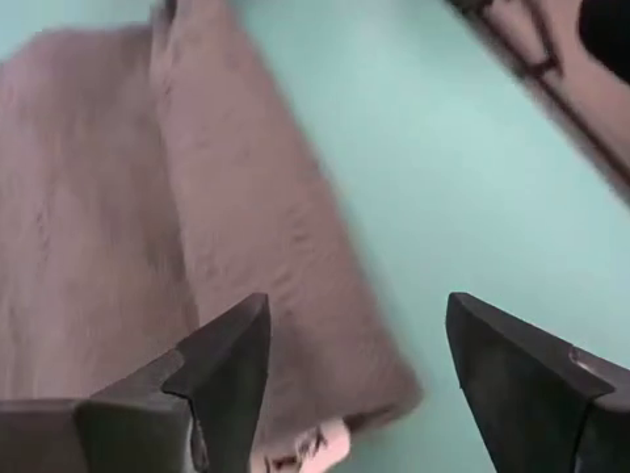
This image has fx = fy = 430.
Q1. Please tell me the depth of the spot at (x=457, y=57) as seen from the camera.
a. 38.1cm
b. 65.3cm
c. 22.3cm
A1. c

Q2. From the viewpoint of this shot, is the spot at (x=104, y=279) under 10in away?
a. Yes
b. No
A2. a

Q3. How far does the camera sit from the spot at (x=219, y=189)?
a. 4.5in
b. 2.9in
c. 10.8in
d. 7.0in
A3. d

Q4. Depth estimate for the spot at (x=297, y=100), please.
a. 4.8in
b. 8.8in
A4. b

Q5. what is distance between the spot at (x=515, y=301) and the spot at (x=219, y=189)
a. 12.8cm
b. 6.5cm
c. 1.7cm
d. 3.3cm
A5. a

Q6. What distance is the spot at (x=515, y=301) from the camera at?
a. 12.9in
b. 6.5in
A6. b

